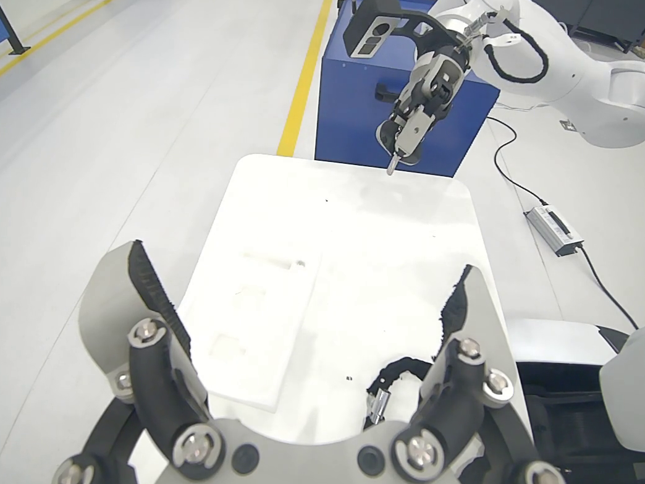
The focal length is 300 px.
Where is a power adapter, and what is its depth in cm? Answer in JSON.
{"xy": [556, 232], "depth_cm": 140.9}
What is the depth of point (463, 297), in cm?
10.9
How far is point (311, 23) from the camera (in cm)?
285.1
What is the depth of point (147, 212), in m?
1.425
